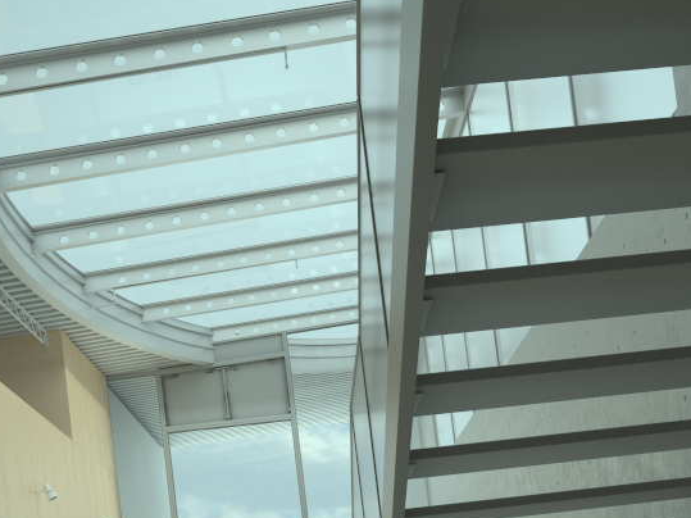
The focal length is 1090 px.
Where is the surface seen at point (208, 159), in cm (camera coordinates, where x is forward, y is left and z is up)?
(1150, 134, 90)

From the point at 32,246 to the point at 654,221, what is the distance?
26.9 ft

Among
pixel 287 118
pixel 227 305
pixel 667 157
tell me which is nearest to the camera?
pixel 667 157

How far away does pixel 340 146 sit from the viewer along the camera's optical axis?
11.8 meters

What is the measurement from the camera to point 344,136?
38.0ft

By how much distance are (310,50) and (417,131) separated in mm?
7461

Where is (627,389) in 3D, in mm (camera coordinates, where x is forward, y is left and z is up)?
(3937, -1013, -451)

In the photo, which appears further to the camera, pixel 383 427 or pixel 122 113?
pixel 122 113

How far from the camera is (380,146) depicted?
3554 millimetres

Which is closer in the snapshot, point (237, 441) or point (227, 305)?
point (227, 305)

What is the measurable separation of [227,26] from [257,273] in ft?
20.3

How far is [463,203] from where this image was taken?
3001 mm

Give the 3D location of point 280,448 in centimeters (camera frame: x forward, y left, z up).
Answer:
(1676, 102, -283)

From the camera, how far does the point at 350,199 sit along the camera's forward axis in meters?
12.6

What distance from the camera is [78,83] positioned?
30.0 ft

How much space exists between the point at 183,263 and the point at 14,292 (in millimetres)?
2216

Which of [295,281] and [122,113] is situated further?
[295,281]

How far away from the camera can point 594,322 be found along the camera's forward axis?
6864 millimetres

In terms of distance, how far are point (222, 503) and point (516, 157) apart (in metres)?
14.4

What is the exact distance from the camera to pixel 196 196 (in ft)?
40.5

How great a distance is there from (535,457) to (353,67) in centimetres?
656

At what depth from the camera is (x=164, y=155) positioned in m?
10.8

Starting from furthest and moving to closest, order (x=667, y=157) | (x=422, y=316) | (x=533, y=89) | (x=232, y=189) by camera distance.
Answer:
(x=232, y=189)
(x=533, y=89)
(x=422, y=316)
(x=667, y=157)
